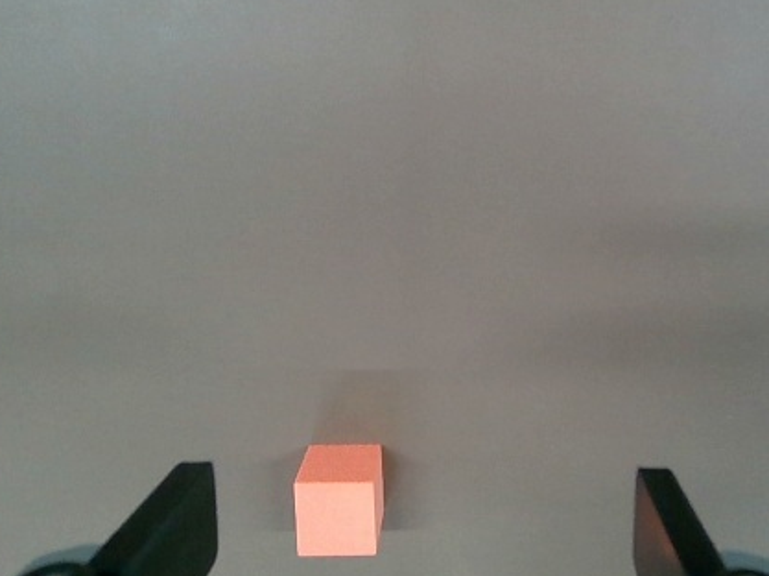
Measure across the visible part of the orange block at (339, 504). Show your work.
True size: about 8.3 cm
Opposite edges: (339, 445), (339, 556)
Apparent size = 556 - 445 = 111 px
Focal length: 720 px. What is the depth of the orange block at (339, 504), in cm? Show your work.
Distance = focal length * true size / apparent size = 720 * 8.3 / 111 = 53.8 cm
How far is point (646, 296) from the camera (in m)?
0.575
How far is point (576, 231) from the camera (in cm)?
56.2
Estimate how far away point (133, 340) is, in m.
0.565
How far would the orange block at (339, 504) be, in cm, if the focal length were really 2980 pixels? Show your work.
Distance = focal length * true size / apparent size = 2980 * 8.3 / 111 = 222.8 cm
